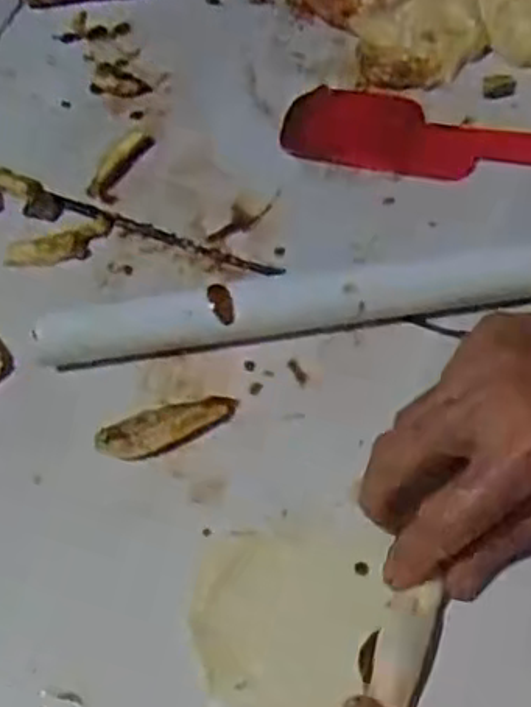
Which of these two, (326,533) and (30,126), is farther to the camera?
(30,126)

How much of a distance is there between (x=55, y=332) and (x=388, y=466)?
0.160 meters

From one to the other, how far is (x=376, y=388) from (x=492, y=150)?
145 mm

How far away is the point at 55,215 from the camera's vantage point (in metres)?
0.462

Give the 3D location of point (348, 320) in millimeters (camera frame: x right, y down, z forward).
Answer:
(37, -15, 405)

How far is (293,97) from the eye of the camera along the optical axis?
0.492 meters

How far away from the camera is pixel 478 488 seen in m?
0.324

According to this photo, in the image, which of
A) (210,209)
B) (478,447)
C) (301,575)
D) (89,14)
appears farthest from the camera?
(89,14)

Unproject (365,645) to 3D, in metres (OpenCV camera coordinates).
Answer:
(0.039, 0.114, 0.352)

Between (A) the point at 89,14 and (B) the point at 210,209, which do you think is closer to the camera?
(B) the point at 210,209

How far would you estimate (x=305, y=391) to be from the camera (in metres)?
0.410

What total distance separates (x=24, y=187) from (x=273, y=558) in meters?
0.226

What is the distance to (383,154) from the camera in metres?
0.469

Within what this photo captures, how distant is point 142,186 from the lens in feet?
1.526

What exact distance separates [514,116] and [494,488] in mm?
234

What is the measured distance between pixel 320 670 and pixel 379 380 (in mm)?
129

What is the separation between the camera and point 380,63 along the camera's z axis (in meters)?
0.491

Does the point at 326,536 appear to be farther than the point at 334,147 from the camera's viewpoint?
No

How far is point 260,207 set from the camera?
1.498 ft

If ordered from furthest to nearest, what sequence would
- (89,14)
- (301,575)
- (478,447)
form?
1. (89,14)
2. (301,575)
3. (478,447)

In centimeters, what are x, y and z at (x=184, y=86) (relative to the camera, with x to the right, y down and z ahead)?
(-4.2, -14.1, 49.5)

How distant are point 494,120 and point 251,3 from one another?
154 mm

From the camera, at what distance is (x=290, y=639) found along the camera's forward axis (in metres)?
0.356
